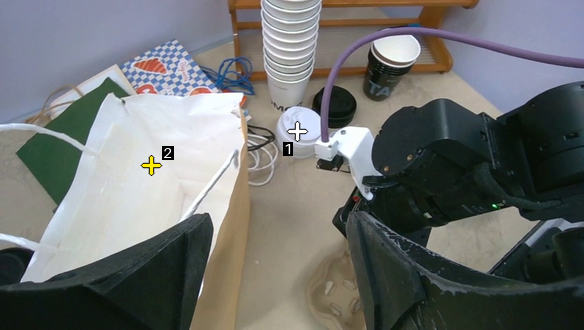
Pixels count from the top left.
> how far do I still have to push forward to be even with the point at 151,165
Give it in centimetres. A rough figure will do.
About 16 cm.
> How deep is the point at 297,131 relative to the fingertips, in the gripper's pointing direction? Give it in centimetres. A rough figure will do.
33 cm along the approach axis.
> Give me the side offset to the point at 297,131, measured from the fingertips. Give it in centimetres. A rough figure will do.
About 1 cm to the right, I think.
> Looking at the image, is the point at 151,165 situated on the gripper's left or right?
My answer: left.
